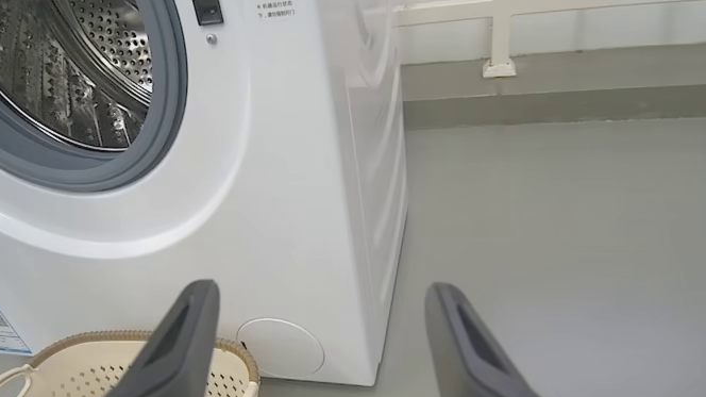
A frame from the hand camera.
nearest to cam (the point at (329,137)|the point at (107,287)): The point at (329,137).
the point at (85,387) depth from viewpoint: 577 mm.
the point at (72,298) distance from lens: 608 mm.
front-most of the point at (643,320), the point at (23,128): The point at (23,128).
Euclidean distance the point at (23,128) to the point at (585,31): 1128 mm.
